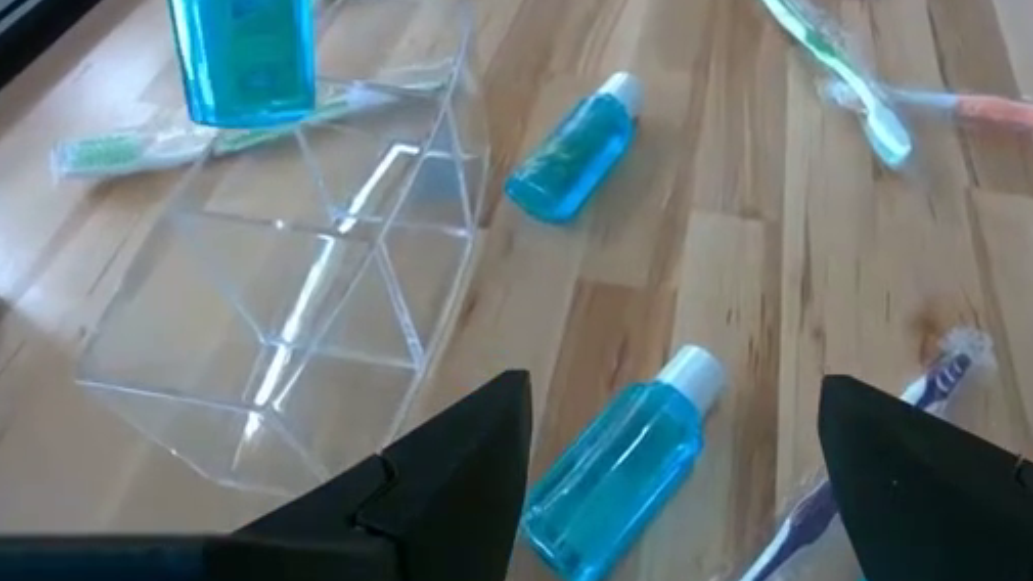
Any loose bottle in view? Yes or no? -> Yes
